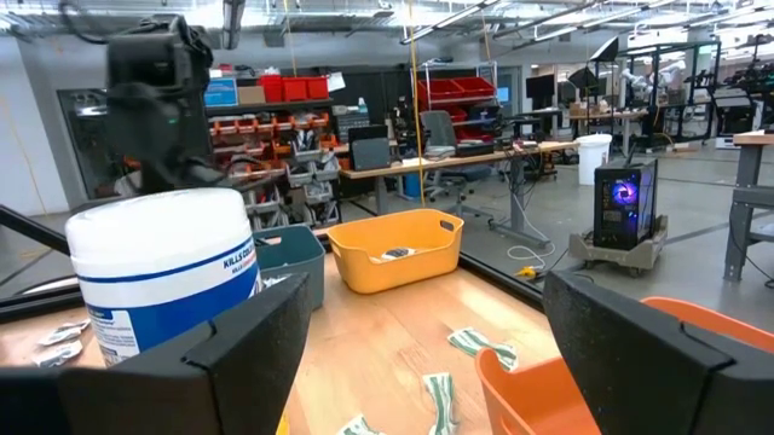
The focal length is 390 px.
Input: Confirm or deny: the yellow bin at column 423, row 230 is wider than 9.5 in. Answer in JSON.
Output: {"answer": false}
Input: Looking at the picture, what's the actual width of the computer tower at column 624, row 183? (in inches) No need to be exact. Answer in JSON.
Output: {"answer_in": 15}
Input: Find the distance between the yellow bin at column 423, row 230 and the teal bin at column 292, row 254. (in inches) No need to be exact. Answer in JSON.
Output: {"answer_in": 9}
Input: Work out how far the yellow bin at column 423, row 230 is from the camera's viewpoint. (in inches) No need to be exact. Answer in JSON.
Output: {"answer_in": 28}
